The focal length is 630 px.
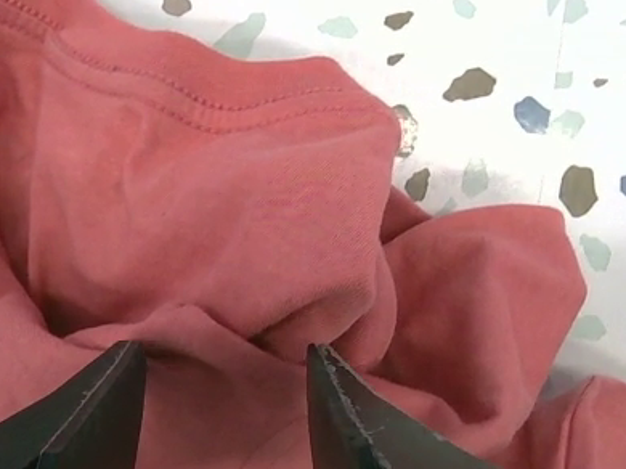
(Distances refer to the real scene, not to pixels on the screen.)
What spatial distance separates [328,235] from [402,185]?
3.62 inches

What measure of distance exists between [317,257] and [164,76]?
0.244ft

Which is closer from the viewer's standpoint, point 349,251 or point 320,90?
point 349,251

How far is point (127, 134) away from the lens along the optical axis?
17.9cm

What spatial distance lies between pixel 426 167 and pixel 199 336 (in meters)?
0.117

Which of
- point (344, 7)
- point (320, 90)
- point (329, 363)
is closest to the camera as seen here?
point (329, 363)

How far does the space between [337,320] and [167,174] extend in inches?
2.43

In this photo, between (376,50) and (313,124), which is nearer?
(313,124)

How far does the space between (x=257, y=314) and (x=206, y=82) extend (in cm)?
7.3

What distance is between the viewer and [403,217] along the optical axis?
0.228m

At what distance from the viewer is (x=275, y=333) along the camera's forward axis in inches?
6.26

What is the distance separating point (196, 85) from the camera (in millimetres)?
183

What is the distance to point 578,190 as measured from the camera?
0.242 m

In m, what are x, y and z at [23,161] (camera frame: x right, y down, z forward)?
(-0.098, -0.025, 0.205)

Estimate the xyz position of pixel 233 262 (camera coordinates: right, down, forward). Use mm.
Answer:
(-20, 7, 156)

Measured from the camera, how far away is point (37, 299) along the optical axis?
0.194m

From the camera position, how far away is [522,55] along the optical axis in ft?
0.776

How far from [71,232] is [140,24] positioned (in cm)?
8.4

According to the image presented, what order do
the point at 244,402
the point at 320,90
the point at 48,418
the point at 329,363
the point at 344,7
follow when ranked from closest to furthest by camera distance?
the point at 48,418 → the point at 329,363 → the point at 244,402 → the point at 320,90 → the point at 344,7

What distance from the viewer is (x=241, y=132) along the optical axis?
0.589ft

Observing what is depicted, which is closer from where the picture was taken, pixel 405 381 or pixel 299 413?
pixel 299 413

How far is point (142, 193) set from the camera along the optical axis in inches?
6.73

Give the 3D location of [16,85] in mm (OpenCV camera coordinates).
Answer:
(-100, -50, 205)
